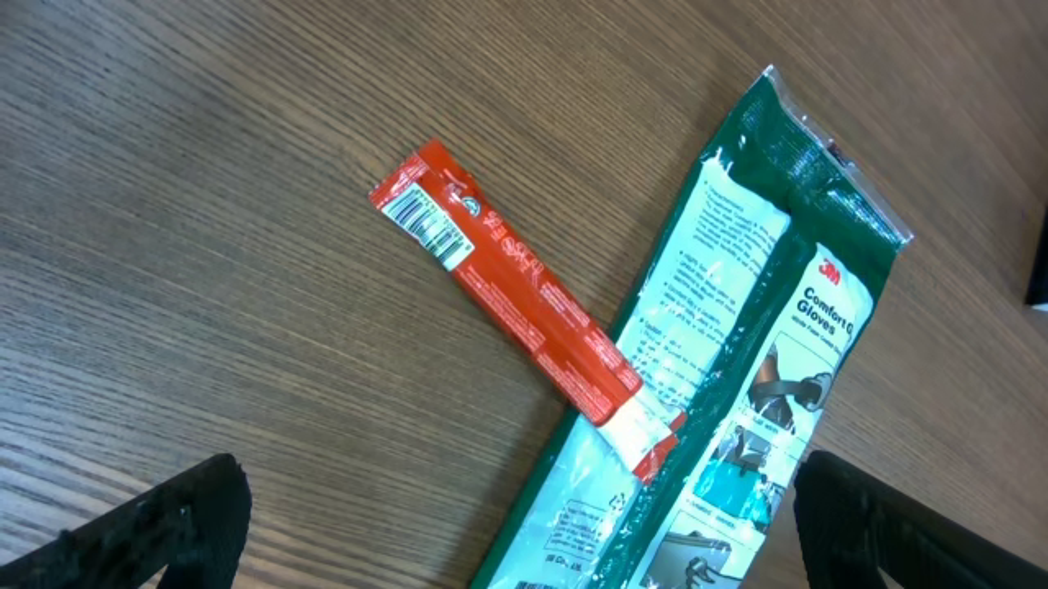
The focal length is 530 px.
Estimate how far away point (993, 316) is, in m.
0.330
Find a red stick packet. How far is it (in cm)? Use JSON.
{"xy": [428, 197], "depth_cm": 19.3}
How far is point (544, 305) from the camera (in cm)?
20.3
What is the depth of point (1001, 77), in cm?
30.8
